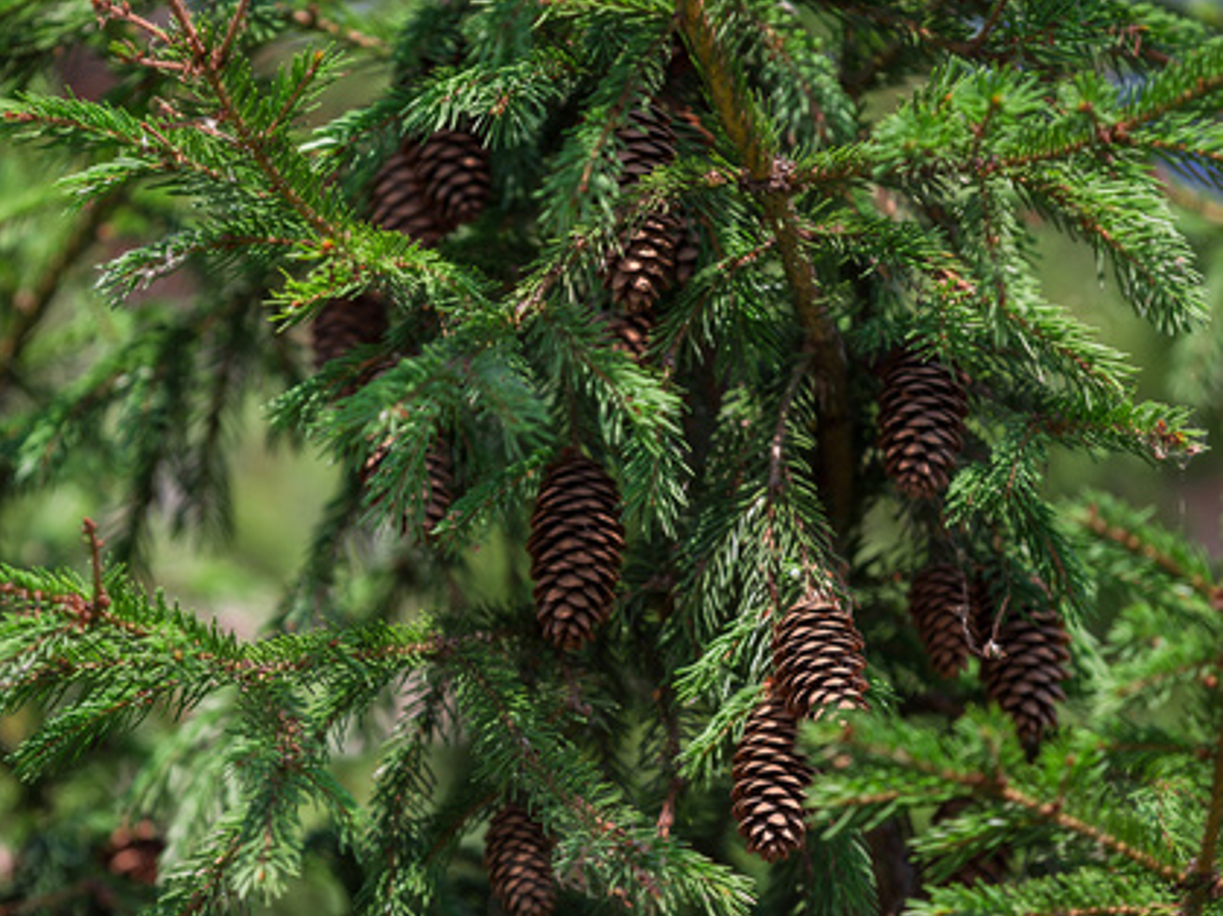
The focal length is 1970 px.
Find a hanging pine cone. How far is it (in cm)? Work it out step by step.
Location: (576, 549)
Endpoints: (570, 649), (579, 453)
Size in the image = sqrt((579 - 570)**2 + (649 - 453)**2) = 196 px
Actual size ~ 8.5 cm
Depth = focal length * actual size / size in the image = 1970 * 8.5 / 196 = 85.4 cm
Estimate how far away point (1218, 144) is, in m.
0.753
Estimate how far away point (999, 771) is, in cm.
72.3
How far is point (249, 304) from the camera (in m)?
1.196
